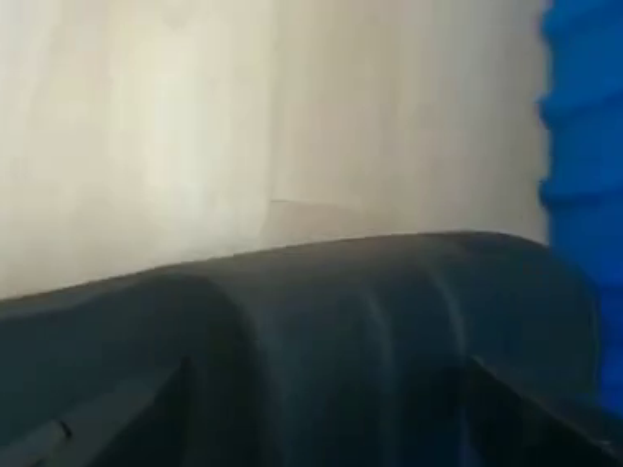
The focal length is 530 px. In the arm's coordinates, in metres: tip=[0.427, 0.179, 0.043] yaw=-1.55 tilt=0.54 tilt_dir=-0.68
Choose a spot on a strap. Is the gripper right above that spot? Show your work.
Strap: pixel (385, 311)
Where the gripper would land: (335, 382)
Error right in the picture ≈ 0.008 m
Error up in the picture ≈ 0.014 m
Picture right, in the arm's axes = (cos(yaw), sin(yaw)) = (cos(-1.55), sin(-1.55)) = (0.021, -1.000)
Picture up, in the arm's axes = (-sin(yaw), cos(yaw)) = (1.000, 0.021)
Move = error right * picture right + error up * picture up = 0.008 * (0.021, -1.000) + 0.014 * (1.000, 0.021) = (0.014, -0.008) m
Goal = tip + move = (0.427, 0.179) + (0.014, -0.008) = (0.441, 0.171) m
Length of the move = sqrt(0.014^2 + (-0.008)^2) = 0.016 m
Lined up (within 0.02 m)? 0.016 < 0.02, so yes
